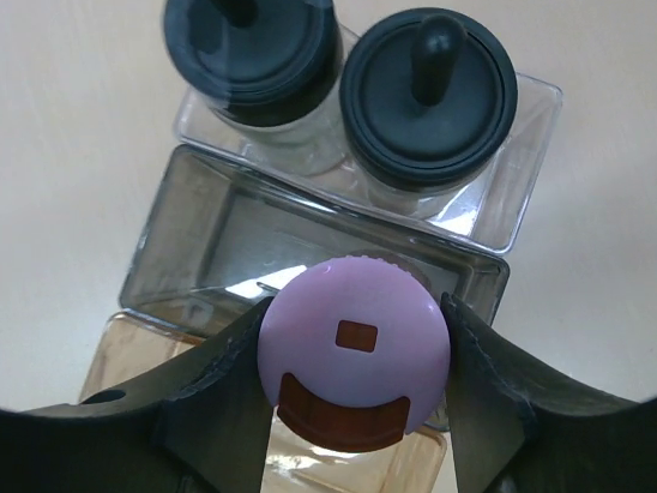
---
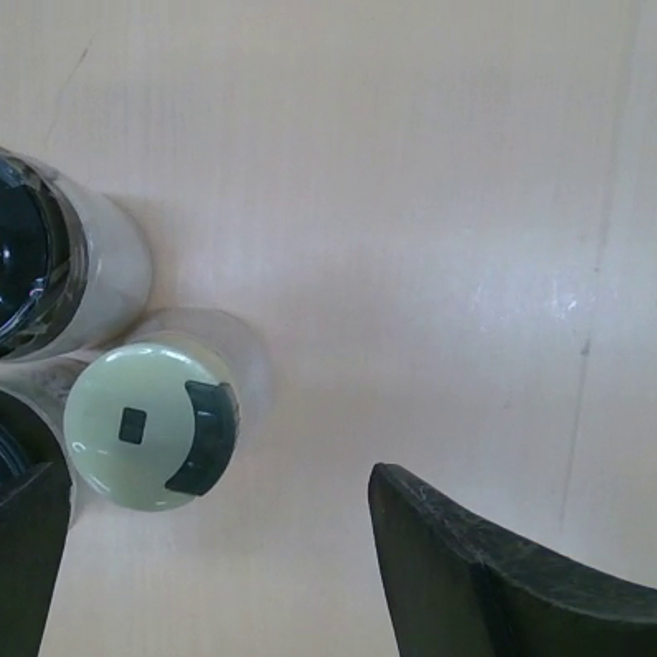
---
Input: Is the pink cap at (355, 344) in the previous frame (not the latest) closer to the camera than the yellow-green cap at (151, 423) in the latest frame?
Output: yes
